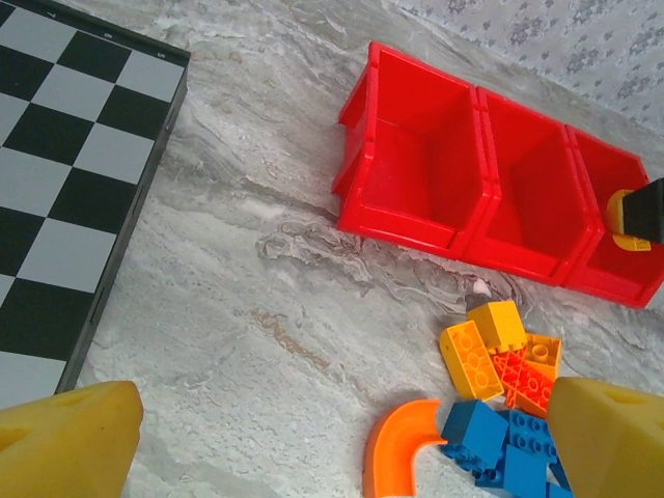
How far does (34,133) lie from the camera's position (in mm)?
262

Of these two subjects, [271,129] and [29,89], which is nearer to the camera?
[29,89]

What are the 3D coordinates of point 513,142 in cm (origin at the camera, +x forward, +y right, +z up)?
(46.8, 20.4, 12.4)

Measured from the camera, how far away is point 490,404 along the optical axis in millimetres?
352

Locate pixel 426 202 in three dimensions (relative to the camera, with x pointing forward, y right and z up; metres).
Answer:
(0.424, 0.094, 0.049)

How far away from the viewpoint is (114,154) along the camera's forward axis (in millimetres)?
276

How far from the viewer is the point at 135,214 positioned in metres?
0.292

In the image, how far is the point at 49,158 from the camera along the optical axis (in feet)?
0.850

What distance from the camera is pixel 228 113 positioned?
0.380m

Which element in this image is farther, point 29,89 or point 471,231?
point 471,231

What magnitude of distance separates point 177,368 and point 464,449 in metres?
0.212

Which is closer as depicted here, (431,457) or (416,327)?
(431,457)

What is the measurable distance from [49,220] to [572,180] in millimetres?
454

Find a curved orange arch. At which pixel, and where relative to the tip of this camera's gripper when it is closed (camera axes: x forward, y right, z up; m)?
(399, 447), offset (0.201, 0.044, -0.109)

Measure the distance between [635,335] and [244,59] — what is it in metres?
0.533

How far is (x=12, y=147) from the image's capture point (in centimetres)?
25.3

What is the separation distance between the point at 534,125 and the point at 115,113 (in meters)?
0.410

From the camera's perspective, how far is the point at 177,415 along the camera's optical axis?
0.261 meters
